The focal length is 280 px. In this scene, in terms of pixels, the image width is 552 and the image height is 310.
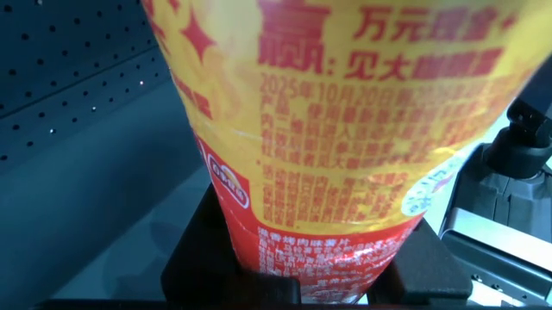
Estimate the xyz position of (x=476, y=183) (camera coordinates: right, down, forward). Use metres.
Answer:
(0.364, 0.046, 0.505)

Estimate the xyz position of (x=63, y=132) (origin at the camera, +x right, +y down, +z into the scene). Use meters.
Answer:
(-0.239, -0.030, 0.315)

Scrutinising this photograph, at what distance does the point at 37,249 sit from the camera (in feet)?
0.756

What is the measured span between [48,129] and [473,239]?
0.585 m

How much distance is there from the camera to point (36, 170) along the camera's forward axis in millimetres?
281

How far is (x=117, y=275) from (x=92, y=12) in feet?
0.868

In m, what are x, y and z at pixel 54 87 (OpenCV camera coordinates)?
(-0.232, -0.075, 0.293)

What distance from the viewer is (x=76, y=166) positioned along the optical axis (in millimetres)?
289

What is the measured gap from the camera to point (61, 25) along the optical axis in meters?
0.276

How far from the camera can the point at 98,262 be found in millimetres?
232

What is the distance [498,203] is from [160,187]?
52.6cm

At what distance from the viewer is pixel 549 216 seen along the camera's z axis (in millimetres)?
443

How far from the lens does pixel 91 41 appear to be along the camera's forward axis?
304 millimetres

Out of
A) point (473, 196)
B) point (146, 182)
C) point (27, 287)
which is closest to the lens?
point (27, 287)

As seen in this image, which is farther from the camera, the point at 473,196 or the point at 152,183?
the point at 473,196

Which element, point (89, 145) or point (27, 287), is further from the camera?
point (89, 145)

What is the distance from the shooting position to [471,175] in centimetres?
52.2

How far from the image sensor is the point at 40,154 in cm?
29.6

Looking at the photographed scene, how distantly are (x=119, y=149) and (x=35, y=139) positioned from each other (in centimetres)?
8.2

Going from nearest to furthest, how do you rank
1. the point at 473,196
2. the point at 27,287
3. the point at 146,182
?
the point at 27,287 → the point at 146,182 → the point at 473,196

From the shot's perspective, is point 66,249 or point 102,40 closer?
point 66,249

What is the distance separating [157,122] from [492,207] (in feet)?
1.756

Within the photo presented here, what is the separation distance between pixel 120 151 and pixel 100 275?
13.8 centimetres
